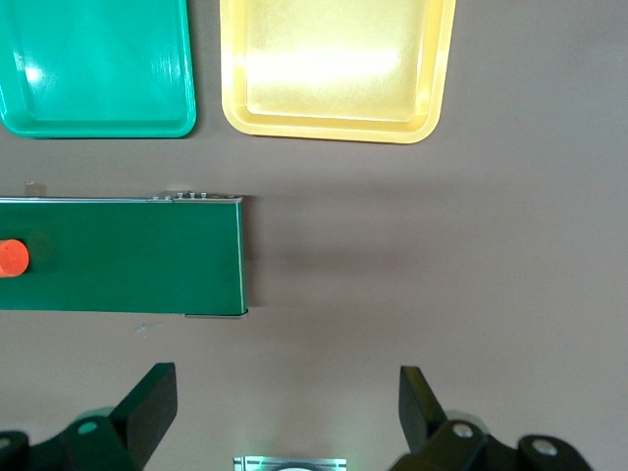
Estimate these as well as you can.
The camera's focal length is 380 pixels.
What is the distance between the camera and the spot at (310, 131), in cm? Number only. 47.2
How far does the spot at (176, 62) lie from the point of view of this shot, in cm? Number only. 47.2
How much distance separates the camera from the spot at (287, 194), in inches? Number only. 20.4
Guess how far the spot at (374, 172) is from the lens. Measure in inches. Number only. 19.9
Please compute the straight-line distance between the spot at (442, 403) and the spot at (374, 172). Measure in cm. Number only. 39.4
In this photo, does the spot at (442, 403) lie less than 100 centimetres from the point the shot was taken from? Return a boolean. true
